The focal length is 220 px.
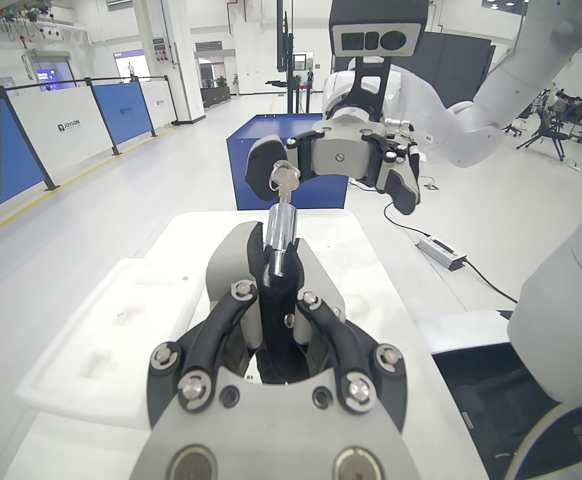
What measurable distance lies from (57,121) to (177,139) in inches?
85.56

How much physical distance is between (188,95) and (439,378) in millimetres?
6788

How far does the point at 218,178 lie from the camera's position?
264.7 centimetres

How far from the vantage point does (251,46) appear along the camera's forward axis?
19.902ft

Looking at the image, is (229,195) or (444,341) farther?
(229,195)

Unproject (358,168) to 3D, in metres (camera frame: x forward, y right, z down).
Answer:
(0.208, 0.077, -0.072)

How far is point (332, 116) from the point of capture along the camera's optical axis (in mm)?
249

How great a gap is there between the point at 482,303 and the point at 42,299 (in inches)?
99.95

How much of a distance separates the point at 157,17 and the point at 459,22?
7.05m

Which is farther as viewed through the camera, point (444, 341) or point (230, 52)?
point (230, 52)

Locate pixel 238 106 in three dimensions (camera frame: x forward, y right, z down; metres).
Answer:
(6.331, -1.183, -4.076)

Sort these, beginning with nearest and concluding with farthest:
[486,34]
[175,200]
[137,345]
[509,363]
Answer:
[137,345], [509,363], [175,200], [486,34]

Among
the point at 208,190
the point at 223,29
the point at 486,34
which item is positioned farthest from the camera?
the point at 223,29

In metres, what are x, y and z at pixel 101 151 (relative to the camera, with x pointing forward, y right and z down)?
(3.488, -2.975, -1.554)

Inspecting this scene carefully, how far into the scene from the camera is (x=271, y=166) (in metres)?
0.20

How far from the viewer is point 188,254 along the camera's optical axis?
56.2 cm

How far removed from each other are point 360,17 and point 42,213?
3.25m

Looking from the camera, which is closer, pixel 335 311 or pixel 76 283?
pixel 335 311

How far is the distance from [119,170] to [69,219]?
142.5cm

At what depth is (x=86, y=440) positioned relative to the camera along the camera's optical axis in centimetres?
25.1

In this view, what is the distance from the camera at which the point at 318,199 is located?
77.0 cm

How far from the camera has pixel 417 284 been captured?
1.25 m

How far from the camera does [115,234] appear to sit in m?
1.75
